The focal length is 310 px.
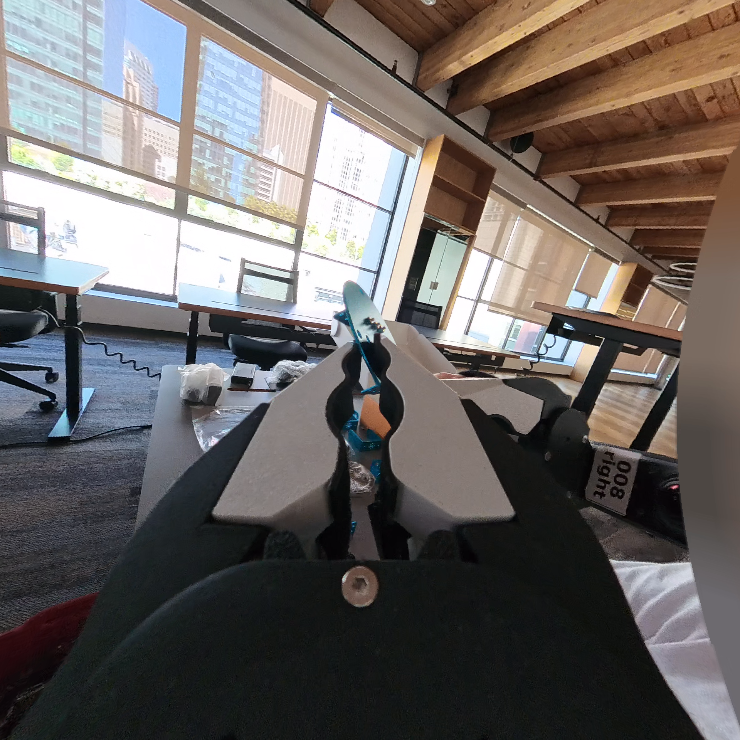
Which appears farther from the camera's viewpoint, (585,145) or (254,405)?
(585,145)

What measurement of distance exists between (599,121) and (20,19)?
5.446 metres

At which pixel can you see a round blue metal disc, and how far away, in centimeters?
(357, 305), 13.7 centimeters

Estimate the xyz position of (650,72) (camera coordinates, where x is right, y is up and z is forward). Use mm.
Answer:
(2397, 2538, 2650)

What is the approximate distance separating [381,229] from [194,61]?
2.409 meters

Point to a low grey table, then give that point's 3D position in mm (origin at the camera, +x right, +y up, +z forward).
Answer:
[168, 440], at (-371, -130, 570)

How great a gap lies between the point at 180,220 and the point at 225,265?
565 mm

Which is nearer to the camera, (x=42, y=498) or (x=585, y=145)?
(x=42, y=498)

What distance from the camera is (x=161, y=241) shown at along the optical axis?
3.140m

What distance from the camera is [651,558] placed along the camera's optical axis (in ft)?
5.745

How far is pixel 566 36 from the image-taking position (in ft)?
8.404

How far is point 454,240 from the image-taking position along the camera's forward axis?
4.095m

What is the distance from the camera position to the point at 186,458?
0.538 m

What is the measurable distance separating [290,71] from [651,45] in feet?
10.338

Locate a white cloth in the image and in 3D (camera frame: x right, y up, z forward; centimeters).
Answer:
(665, 624), at (23.9, -20.7, 25.2)

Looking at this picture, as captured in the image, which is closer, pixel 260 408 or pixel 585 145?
pixel 260 408

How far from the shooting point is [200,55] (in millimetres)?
2774

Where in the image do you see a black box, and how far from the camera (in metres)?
(243, 372), 0.926 metres

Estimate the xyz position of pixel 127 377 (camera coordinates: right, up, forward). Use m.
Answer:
(-1.728, -0.056, 2.214)

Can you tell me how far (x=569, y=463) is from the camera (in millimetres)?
212

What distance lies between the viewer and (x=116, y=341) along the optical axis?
2.754 meters
